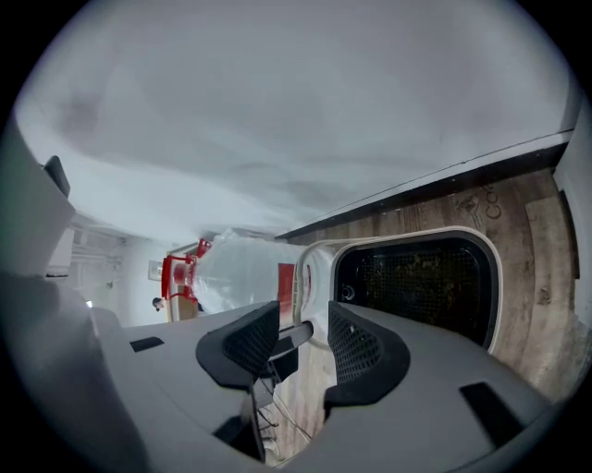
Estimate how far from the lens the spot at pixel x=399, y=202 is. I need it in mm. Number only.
316
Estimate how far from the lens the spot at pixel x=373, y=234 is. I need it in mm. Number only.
421
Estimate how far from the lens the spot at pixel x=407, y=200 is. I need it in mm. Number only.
300
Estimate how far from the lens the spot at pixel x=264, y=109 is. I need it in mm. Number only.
135
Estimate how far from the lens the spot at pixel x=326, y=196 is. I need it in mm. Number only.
351
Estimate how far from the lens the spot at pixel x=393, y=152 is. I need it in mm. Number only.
180
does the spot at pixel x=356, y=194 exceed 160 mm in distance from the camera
Yes.
